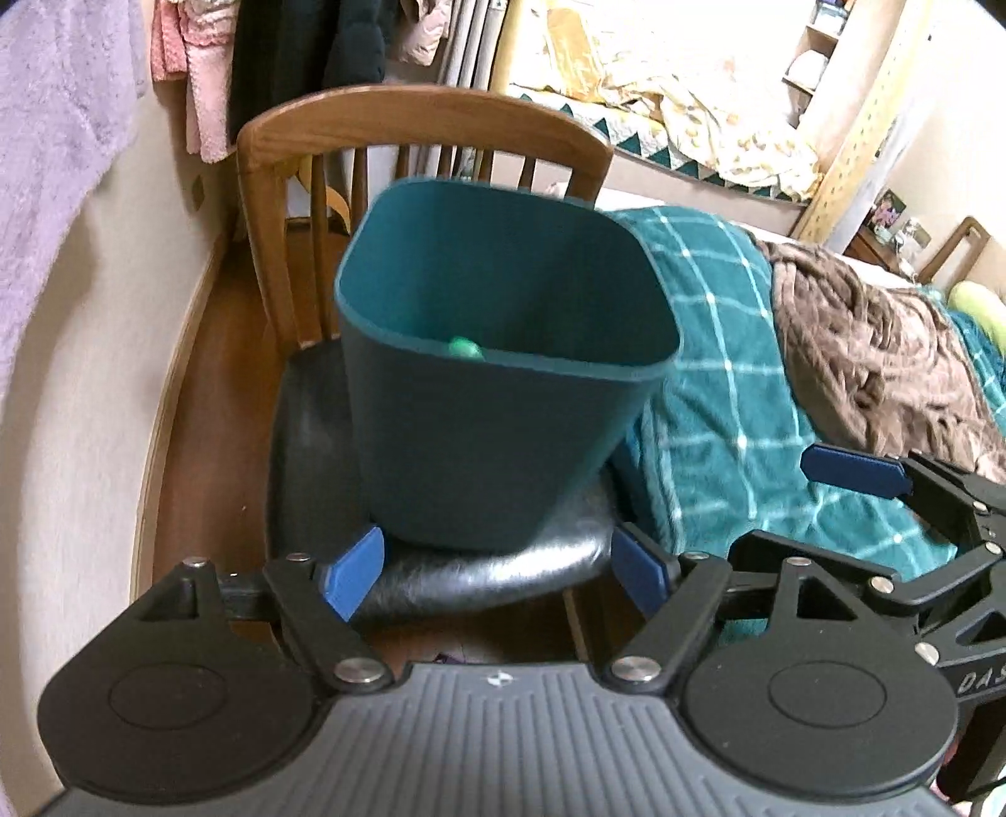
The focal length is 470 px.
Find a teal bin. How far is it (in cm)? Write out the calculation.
Location: (469, 446)
Edges: (343, 348), (651, 394)
Size in the image = √((651 − 343)² + (394 − 348)²) = 311 px
Physical size ≈ 18.3 cm
Depth = focal length × physical size / size in the image = 470 × 18.3 / 311 = 27.7 cm
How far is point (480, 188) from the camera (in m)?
0.379
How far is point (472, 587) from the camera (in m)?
0.469
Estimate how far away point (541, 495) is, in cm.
37.2
